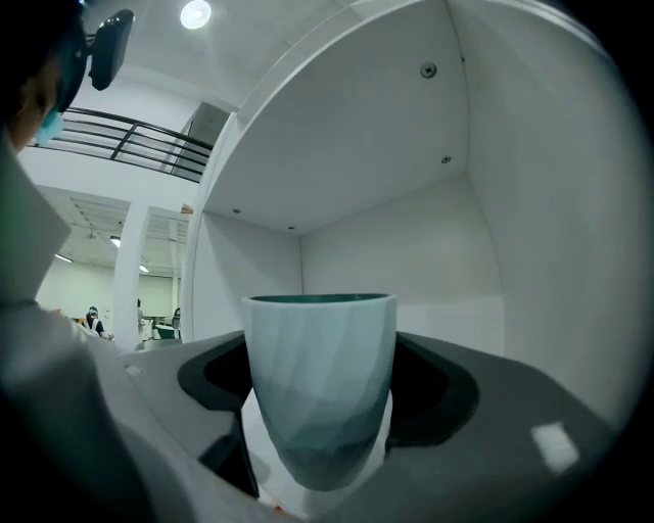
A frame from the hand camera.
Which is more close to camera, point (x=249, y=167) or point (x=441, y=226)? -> Point (x=249, y=167) is nearer the lens.
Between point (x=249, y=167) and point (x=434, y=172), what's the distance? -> My estimate is 25.3 cm.
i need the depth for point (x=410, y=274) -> Looks like 22.6 cm.
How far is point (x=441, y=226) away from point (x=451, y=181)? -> Best guess: 7.8 cm.
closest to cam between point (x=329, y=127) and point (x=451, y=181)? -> That would be point (x=329, y=127).
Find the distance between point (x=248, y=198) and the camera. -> Somewhere near 22.1 cm.
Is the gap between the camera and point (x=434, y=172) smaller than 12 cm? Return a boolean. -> false
